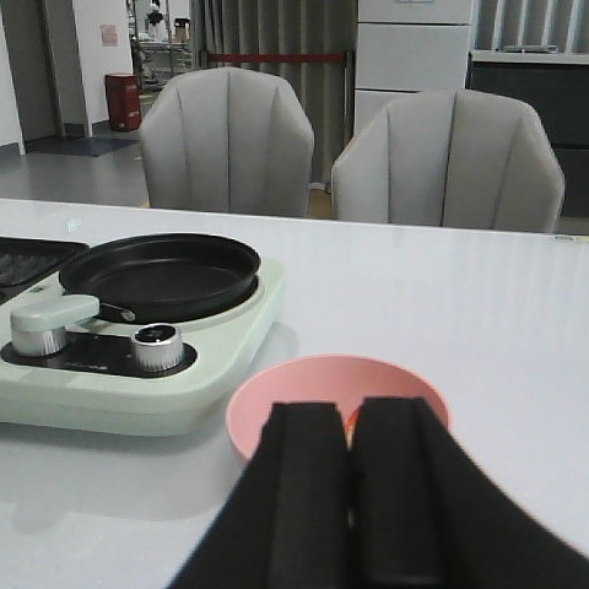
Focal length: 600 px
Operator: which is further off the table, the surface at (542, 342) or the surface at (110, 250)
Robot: the surface at (110, 250)
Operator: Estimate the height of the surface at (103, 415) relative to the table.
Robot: 40 millimetres
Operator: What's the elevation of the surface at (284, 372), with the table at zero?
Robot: 58 millimetres
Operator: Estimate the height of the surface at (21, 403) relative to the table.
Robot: 41 millimetres
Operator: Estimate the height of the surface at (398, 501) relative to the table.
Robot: 207 millimetres
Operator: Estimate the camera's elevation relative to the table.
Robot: 267 millimetres
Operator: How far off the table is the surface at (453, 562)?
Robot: 209 millimetres
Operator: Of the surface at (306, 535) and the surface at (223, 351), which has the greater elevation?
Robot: the surface at (306, 535)
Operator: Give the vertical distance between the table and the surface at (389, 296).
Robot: 0 millimetres
